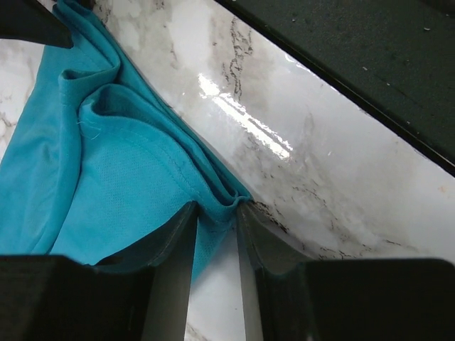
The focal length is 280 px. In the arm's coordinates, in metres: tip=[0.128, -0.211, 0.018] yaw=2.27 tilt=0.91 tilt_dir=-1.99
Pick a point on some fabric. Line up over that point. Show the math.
Fabric: at (102, 163)
Where the gripper would land: (217, 209)
Offset right in the picture ≈ -0.088 m
Offset up in the picture ≈ 0.023 m
Picture right, in the arm's axes = (cos(yaw), sin(yaw)) = (cos(2.27), sin(2.27)) = (-0.644, 0.765)
Picture up, in the arm's axes = (-sin(yaw), cos(yaw)) = (-0.765, -0.644)
Move = offset right * picture right + offset up * picture up = -0.088 * (-0.644, 0.765) + 0.023 * (-0.765, -0.644) = (0.039, -0.082) m
Goal = tip + move = (0.128, -0.211) + (0.039, -0.082) = (0.167, -0.293) m
Distance to move = sqrt(0.039^2 + (-0.082)^2) = 0.091 m
Lined up to begin with (within 0.02 m)? 0.091 >= 0.02, so no
